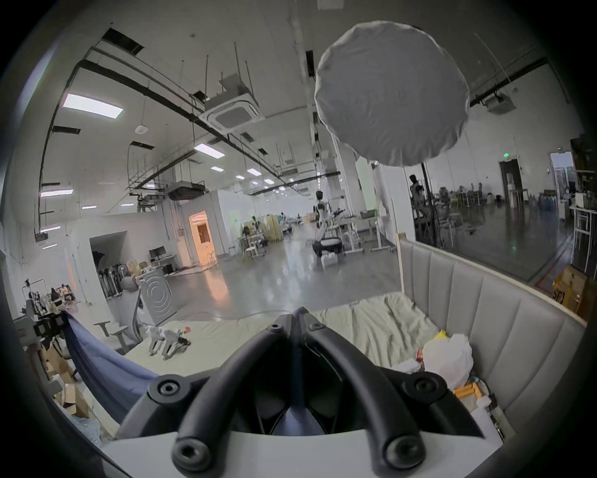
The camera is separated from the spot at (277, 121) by 232.2 inches.
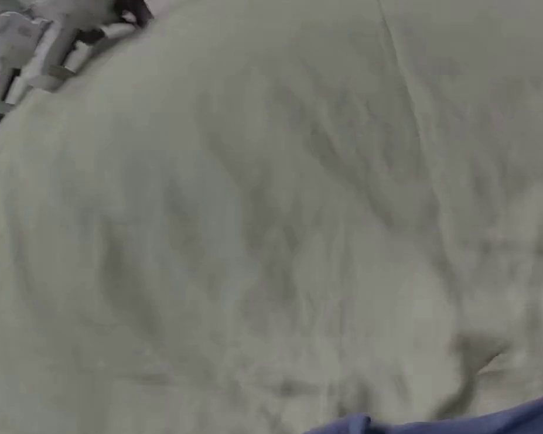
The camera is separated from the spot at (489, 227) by 5.5 inches.
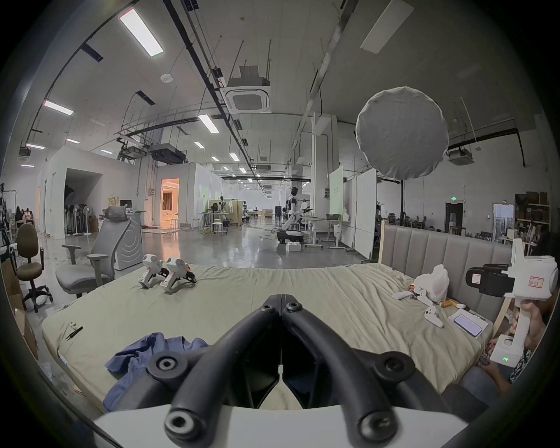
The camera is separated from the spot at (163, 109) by 173.5 inches.
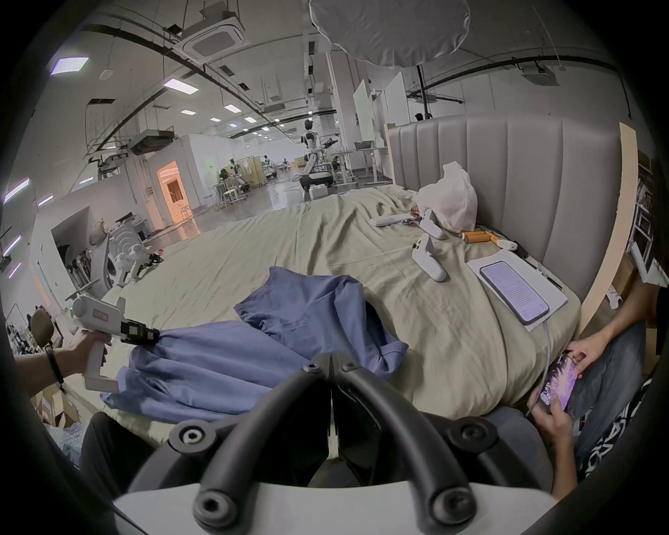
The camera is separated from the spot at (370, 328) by 11.2 inches.
